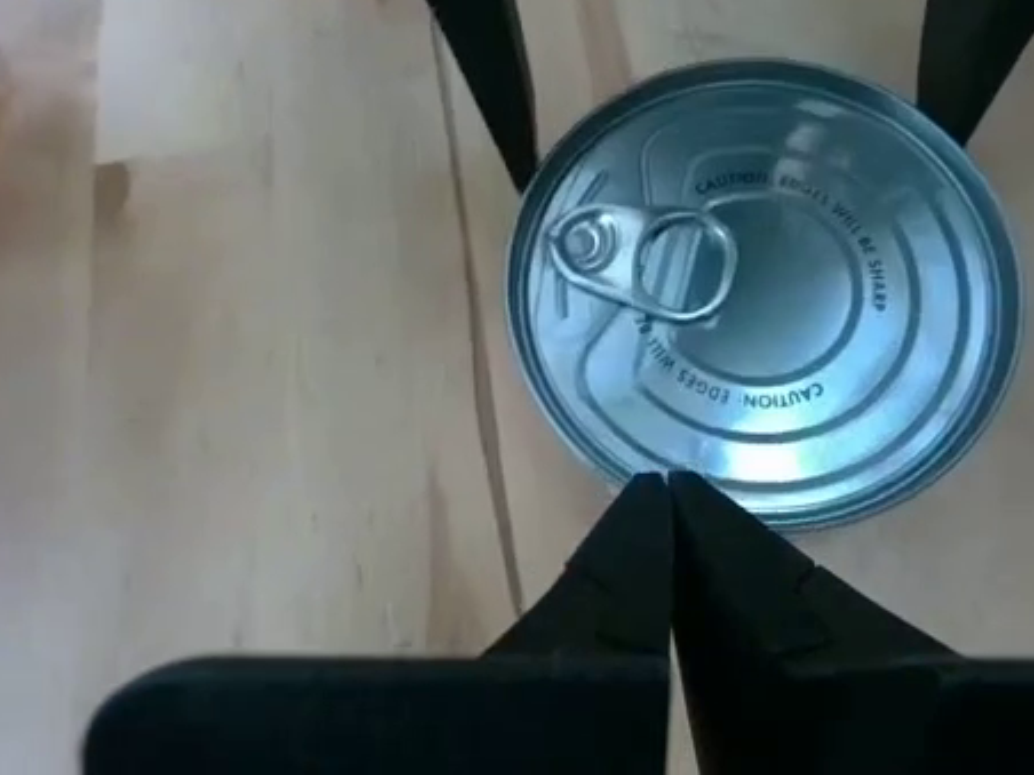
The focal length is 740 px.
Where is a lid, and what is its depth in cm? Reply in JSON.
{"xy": [765, 284], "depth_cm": 12.8}
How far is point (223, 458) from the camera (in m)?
0.151
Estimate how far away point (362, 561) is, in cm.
14.4
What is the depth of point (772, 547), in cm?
8.0
